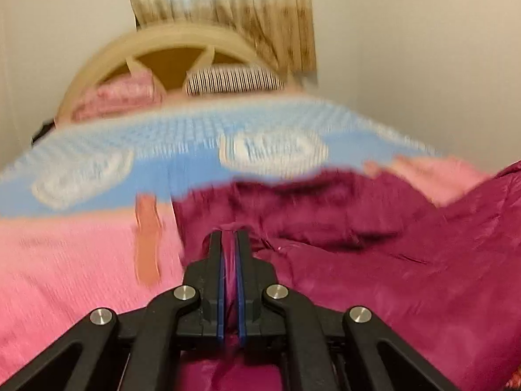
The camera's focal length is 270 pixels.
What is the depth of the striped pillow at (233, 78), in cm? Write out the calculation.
Real size ≈ 62.4 cm
Endpoints: (184, 81), (278, 76)
Apparent size = √((278 - 184)² + (81 - 76)²) = 94 px
Depth = focal length × real size / apparent size = 270 × 62.4 / 94 = 179.2 cm
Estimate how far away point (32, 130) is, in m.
1.865
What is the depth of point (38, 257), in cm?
38.4
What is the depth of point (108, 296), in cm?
32.4
